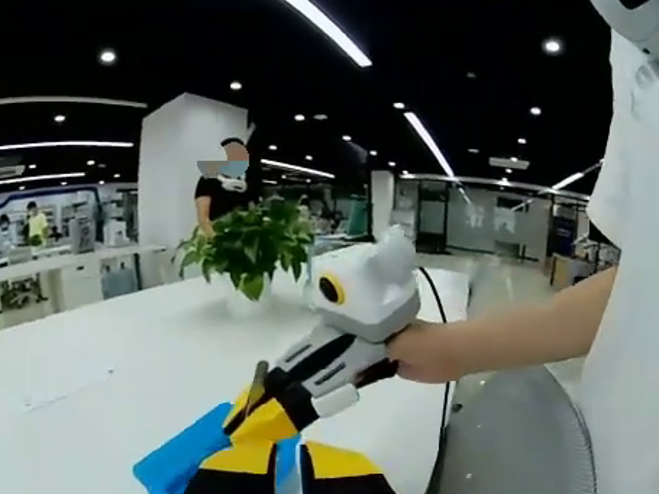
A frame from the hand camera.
1. Estimate the distance between the camera and the spot at (76, 432).
27 cm.
2. Estimate depth: the spot at (322, 344).
24 cm.
3. Depth of the spot at (509, 202) from the viewer?
488 cm.
4. how far away is the spot at (385, 168) from the camera in this shot
609 cm.
5. the depth at the spot at (42, 222)?
332 cm.
6. Could you check if the spot at (419, 373) is closer to the camera than 30 cm?
Yes.
